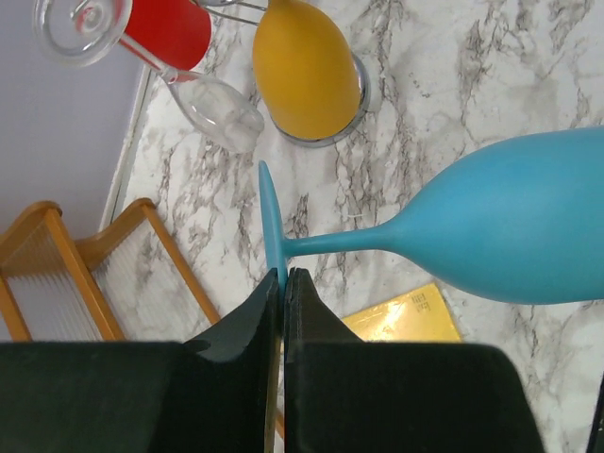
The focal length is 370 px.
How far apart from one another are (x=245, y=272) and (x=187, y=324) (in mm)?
128

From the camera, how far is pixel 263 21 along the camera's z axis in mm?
247

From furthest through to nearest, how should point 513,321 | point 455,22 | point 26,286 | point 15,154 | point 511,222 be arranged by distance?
point 26,286, point 15,154, point 455,22, point 513,321, point 511,222

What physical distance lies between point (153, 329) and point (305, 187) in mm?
333

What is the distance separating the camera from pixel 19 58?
1.587 feet

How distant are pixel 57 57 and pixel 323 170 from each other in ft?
1.143

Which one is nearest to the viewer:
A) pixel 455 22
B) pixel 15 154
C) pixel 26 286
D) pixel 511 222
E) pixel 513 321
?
pixel 511 222

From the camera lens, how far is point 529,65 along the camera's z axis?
1.435ft

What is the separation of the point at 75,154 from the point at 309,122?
46.1 cm

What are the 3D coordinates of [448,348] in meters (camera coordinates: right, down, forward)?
(0.013, 0.011, 0.033)

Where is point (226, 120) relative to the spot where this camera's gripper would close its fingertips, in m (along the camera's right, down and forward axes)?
(-0.068, -0.125, 0.204)

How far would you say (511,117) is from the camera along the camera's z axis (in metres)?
0.439

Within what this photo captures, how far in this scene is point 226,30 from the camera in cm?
59.2

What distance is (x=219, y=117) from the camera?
0.346m

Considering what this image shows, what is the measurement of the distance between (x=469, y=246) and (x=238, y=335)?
0.103m

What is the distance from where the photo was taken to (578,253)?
0.133 meters

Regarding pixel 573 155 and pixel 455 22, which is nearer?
pixel 573 155

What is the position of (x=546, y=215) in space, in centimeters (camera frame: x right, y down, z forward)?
(8.8, -0.6, 13.4)

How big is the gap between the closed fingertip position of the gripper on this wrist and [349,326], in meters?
0.342

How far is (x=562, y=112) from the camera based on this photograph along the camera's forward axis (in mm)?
421

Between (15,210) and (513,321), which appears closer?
(513,321)

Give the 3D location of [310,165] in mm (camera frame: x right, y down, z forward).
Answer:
(6, -93, 521)

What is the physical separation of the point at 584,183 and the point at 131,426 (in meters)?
0.156

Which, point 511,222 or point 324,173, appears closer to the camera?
point 511,222

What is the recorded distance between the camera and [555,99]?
1.394 feet

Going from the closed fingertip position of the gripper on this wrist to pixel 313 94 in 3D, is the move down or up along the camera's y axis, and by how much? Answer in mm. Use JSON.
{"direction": "up", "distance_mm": 120}

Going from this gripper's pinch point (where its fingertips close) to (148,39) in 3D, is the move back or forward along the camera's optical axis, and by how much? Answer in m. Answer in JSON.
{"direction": "forward", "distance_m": 0.197}
